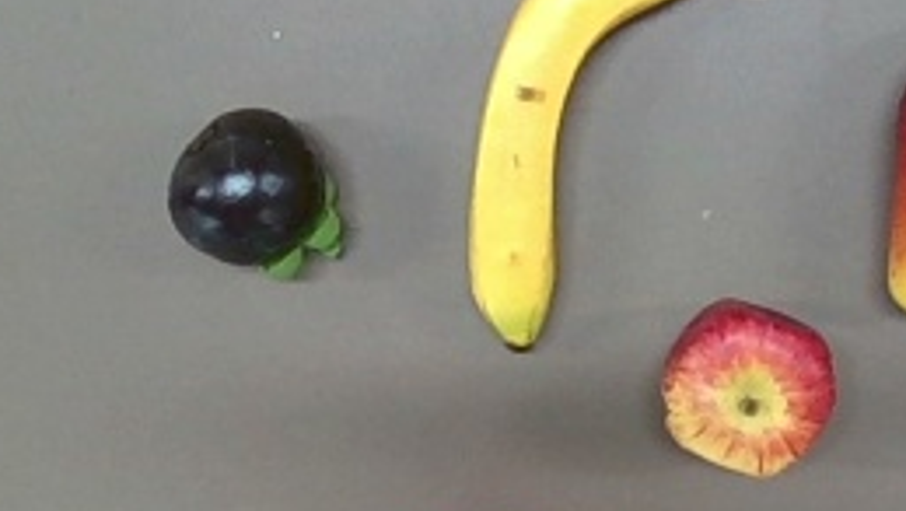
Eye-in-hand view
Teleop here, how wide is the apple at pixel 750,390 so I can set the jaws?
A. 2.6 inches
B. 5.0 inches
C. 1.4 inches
A.
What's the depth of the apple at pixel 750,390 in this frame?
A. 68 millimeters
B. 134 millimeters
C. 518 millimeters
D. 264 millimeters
C.
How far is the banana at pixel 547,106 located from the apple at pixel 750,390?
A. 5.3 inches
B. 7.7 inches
A.
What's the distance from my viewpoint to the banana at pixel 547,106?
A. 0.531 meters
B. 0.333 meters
A.
